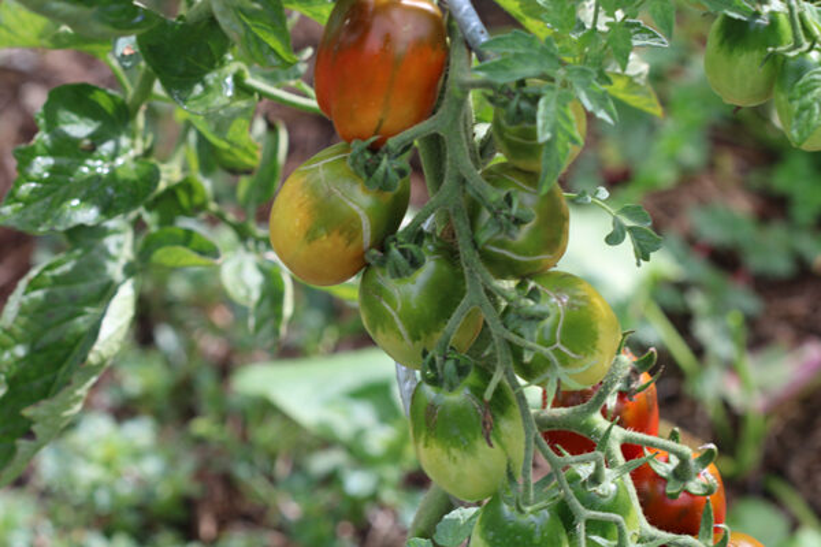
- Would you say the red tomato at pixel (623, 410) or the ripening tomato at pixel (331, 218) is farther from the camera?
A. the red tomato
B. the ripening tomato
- A
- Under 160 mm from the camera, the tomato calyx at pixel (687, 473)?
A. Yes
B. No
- B
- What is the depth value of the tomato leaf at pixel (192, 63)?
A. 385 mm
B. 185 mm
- A
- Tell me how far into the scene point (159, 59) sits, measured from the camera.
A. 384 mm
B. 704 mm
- A
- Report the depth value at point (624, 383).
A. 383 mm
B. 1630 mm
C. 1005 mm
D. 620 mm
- A
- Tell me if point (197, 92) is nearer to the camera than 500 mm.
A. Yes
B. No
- A
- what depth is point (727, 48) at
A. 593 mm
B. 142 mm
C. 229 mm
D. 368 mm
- D
